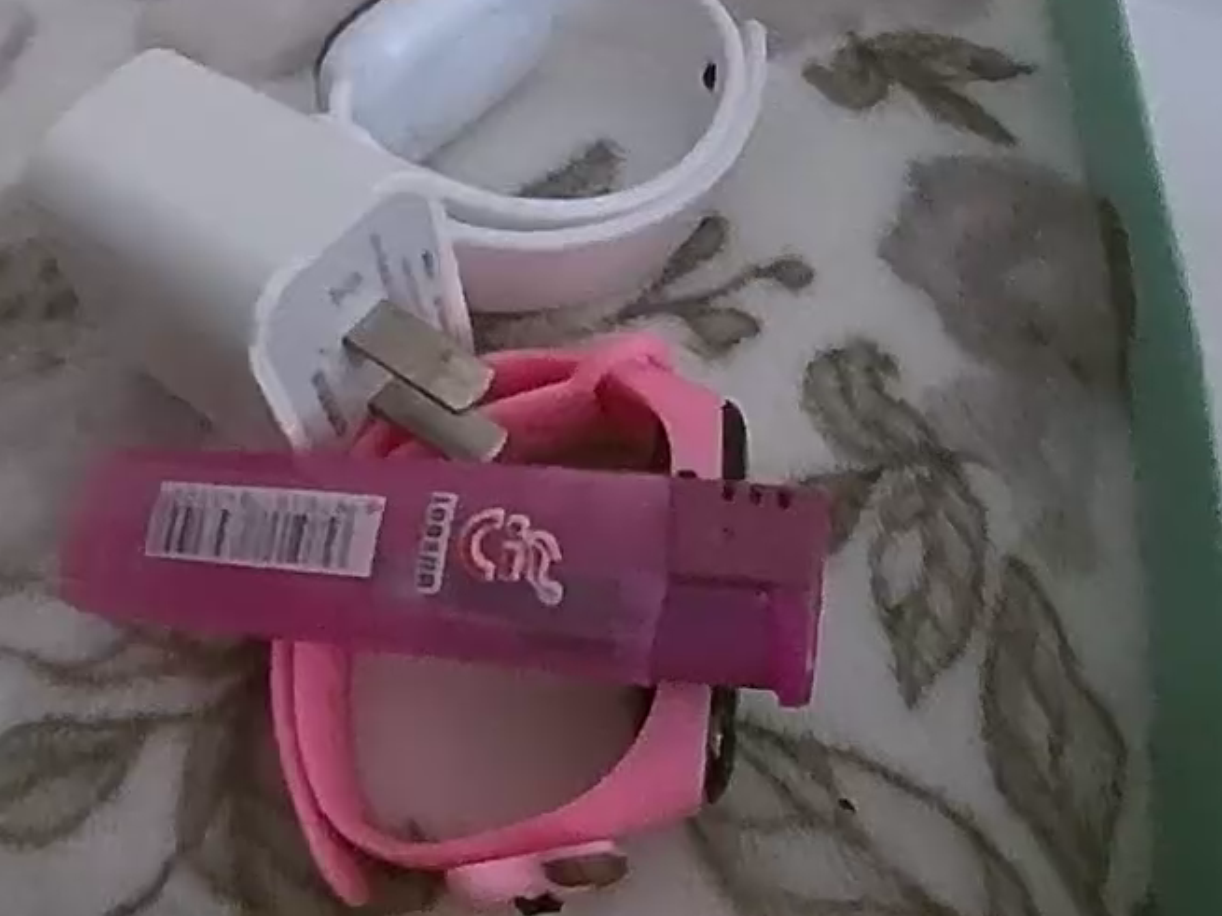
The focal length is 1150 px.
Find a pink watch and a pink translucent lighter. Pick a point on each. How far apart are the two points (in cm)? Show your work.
Pink watch: at (601, 400), depth ≈ 12.5 cm
Pink translucent lighter: at (601, 575), depth ≈ 10.3 cm
Gap across the image ≈ 2.1 cm
Depth gap = 12.5 - 10.3 = 2.2 cm
Straight-line distance = √(gap across the image² + depth gap²) = √(2.1² + 2.2²) = 3.0 cm
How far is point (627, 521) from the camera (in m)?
0.103
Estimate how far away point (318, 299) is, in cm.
10.7
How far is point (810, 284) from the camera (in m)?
0.142
